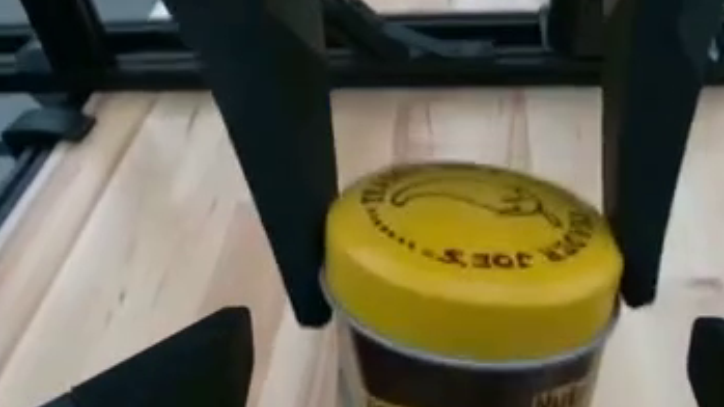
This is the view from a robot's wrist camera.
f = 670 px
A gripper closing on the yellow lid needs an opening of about 4.4 cm.
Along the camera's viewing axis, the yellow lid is 9.7 cm out.
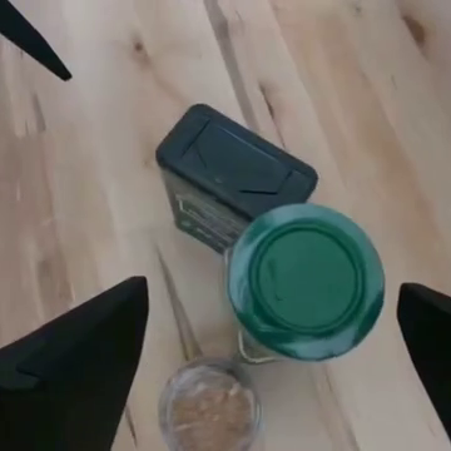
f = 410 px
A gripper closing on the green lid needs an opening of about 4.4 cm.
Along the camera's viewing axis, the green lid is 11.4 cm out.
